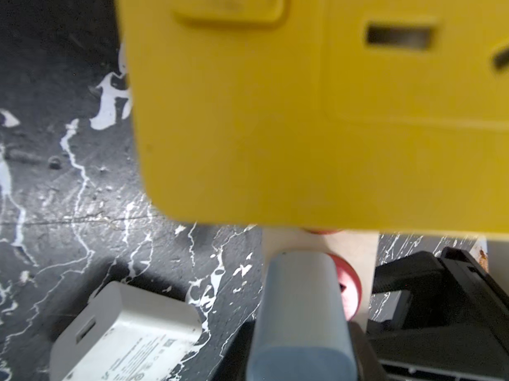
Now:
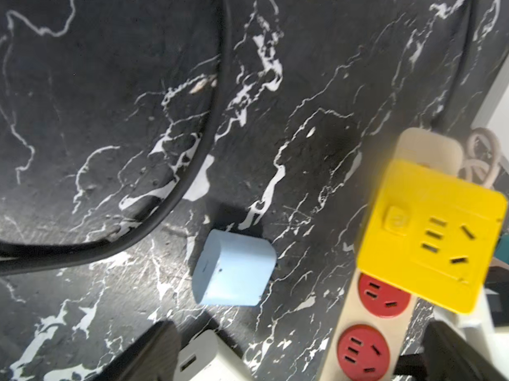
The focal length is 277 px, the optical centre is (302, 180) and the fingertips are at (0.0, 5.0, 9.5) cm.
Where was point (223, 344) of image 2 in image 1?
[141, 294]
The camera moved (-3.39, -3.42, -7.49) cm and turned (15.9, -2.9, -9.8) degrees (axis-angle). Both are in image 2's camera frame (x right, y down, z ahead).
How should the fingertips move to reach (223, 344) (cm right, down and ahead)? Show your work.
Same point in image 1: (141, 294)
Lens distortion: small
Without the rotation = (141, 294) rotated by (-15.9, 2.9, 9.8) degrees = (110, 358)
Parallax in x = 110 - 223 = -113 px
Pixels from centre = 110 - 302 = -192 px
Depth = (focal length * move right - pixels from centre * move ahead) / parallax = (277 * (-3.39) - (-192) * (-7.49)) / (-113) = (-939.03 - 1438.08) / (-113) = -2377.11 / (-113) = 21.0 cm
Right of the camera ~ -6.0 cm
Down from the camera ~ 11.6 cm
From the fingertips = (right, down, depth) - fingertips = (-6.0, 11.6, 21.0) - (0.0, 5.0, 9.5) = (-6.0, 6.6, 11.5) cm
Would closing now pinch that exact spot? no
